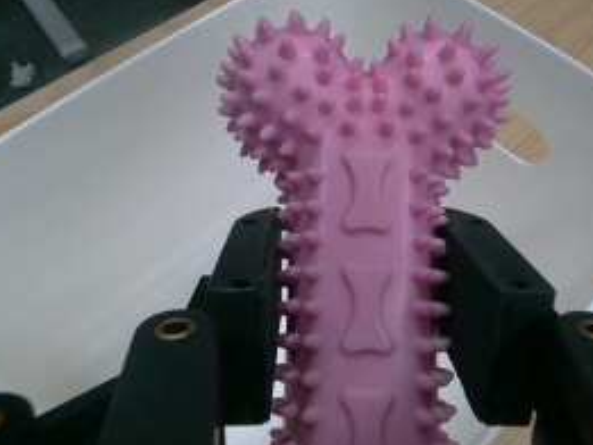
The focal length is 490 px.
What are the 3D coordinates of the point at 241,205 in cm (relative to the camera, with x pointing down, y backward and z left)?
(-1.1, -31.4, 3.4)

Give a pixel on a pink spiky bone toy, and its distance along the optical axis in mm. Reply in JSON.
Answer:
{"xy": [371, 255], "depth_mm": 83}

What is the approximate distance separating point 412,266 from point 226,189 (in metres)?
0.226

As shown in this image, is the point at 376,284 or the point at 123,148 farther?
the point at 123,148

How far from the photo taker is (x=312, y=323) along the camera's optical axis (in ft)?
0.260

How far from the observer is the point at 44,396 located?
9.98 inches

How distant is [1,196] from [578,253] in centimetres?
24.2

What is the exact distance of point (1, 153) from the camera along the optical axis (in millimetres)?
178

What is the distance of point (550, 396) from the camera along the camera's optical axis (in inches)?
2.71

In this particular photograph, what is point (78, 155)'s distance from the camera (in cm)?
20.5

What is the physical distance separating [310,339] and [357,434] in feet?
0.051

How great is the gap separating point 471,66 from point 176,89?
15.9cm

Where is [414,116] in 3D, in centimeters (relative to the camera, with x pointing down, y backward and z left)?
(-1.9, -8.7, -2.1)

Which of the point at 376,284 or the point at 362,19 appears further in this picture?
the point at 362,19

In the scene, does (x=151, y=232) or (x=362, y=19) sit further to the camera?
(x=151, y=232)

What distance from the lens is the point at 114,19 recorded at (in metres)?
1.423

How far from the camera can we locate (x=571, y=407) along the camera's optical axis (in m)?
0.061

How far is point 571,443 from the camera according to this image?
6.4 cm
